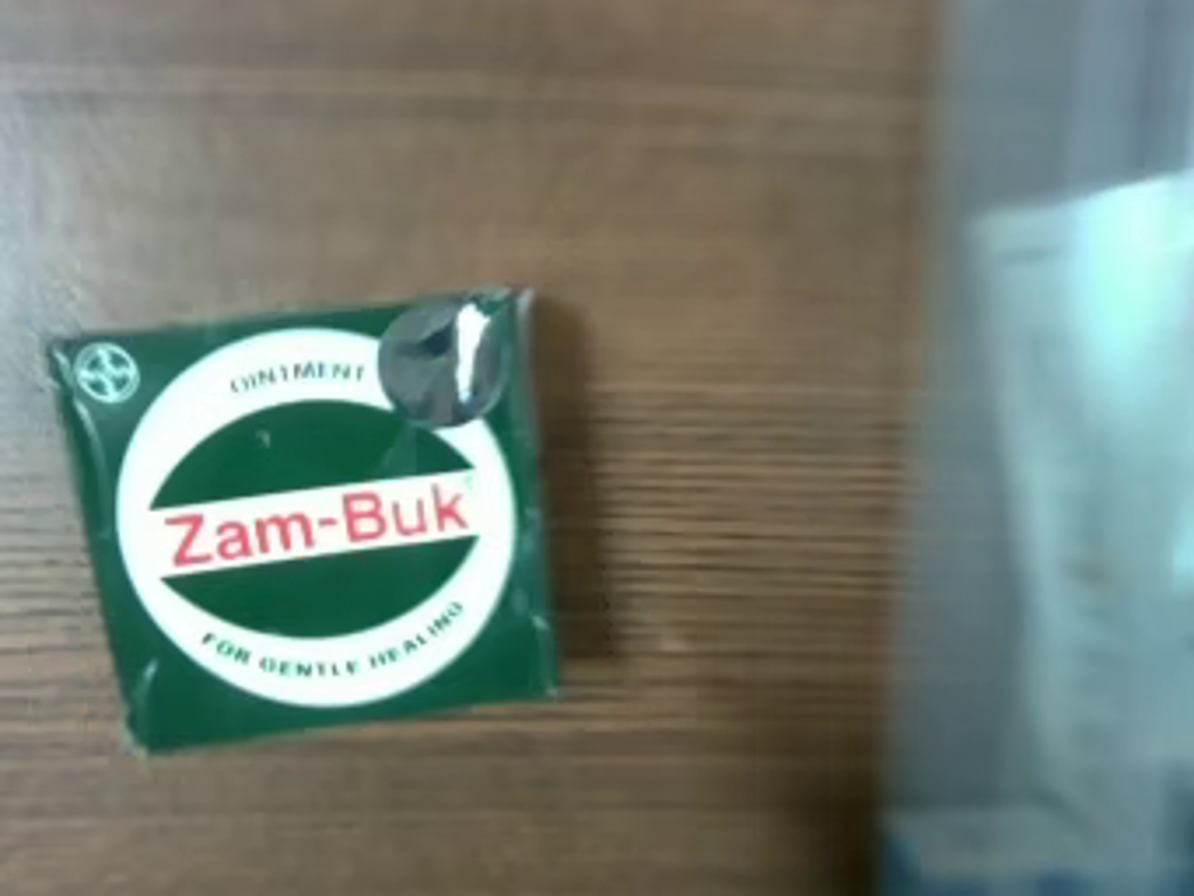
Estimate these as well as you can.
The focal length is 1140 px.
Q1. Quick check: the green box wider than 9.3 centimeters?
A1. no

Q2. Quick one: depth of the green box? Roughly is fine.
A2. 16 centimeters

